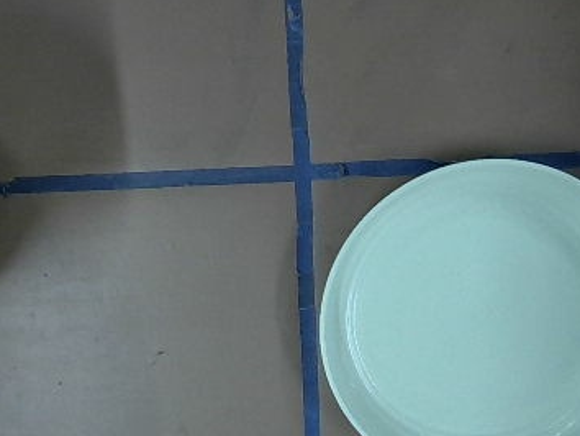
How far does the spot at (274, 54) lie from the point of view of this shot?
45.5 cm
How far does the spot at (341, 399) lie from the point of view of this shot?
46.7 cm
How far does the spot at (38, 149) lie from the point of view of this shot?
46.5 cm
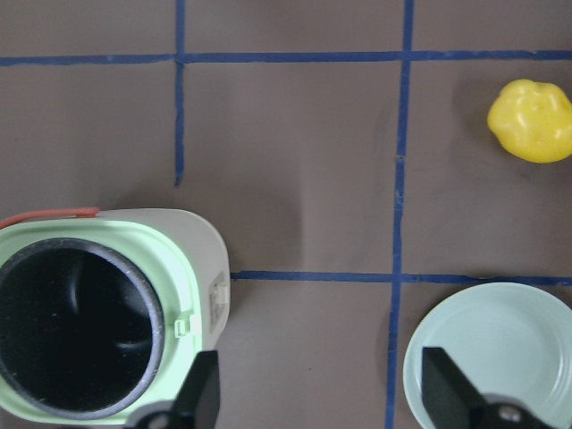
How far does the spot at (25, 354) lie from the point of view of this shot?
32.3 cm
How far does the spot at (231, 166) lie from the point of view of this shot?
46.5 cm
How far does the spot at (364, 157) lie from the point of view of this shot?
45.4 cm
